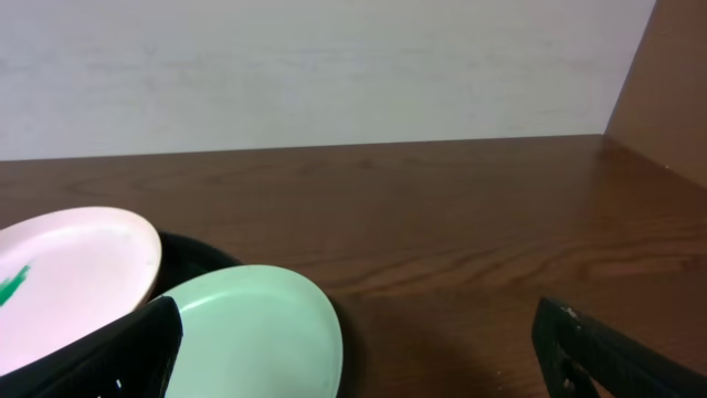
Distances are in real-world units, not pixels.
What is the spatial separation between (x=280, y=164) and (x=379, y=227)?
21.5cm

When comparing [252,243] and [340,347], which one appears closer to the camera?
[340,347]

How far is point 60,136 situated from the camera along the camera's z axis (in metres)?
0.558

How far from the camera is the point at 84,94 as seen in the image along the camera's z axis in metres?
0.531

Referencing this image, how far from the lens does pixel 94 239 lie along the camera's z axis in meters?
0.350

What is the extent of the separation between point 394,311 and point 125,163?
488 mm

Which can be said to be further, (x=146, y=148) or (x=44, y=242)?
(x=146, y=148)

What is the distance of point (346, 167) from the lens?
540 millimetres

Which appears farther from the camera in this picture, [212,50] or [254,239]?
[212,50]

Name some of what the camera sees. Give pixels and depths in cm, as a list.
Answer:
- back plate (66, 265): 32.6 cm
- white wall (330, 66): 54.8 cm

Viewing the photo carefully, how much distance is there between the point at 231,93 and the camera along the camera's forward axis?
0.553 meters

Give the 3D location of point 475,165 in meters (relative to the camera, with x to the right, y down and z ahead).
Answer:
(0.191, -0.049, 0.547)

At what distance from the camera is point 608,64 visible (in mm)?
591

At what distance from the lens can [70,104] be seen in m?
0.536

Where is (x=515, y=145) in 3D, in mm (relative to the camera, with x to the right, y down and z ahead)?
(281, -89, 609)

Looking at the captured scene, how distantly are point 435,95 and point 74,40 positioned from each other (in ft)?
1.758

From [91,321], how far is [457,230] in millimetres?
356

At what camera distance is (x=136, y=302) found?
11.28 inches
